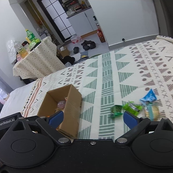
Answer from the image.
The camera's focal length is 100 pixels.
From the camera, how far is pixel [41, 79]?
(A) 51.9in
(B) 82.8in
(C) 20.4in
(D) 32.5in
D

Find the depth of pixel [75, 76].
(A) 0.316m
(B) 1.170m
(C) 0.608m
C

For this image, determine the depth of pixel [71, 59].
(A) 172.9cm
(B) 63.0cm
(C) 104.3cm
A

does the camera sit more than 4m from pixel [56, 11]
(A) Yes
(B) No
B

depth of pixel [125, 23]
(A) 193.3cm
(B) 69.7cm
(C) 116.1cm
C

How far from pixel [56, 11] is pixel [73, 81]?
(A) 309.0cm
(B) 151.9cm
A

